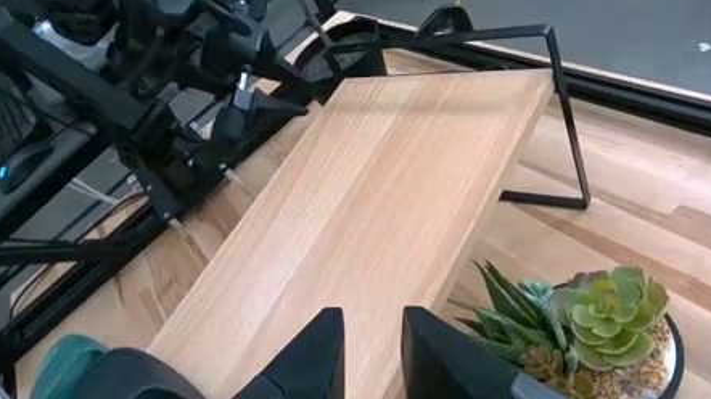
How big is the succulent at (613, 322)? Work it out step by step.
Actual size ≈ 5.9 cm
Endpoints: (604, 273), (622, 366)
Apparent size = √((622 − 604)² + (366 − 273)²) = 95 px
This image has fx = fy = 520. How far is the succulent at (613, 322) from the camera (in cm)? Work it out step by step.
Depth = focal length × actual size ÷ apparent size = 520 × 5.9 ÷ 95 = 32.3 cm
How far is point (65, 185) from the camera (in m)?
1.068
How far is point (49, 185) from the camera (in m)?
1.036
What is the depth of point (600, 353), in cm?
30.6
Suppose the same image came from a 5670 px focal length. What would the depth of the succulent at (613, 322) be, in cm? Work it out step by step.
Depth = focal length × actual size ÷ apparent size = 5670 × 5.9 ÷ 95 = 352.1 cm
